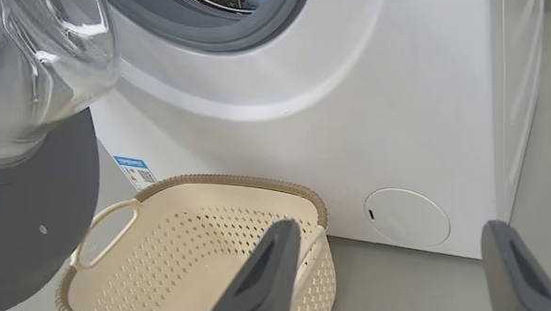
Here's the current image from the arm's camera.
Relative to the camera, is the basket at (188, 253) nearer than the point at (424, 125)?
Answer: no
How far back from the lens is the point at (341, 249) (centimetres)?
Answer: 62.6 centimetres or so.
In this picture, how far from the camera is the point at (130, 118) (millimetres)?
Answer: The camera is 662 millimetres from the point at (130, 118).
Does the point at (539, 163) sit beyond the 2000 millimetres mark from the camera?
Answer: no
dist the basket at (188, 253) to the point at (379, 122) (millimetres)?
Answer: Roughly 372 millimetres.
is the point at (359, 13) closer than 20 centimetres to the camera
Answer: no
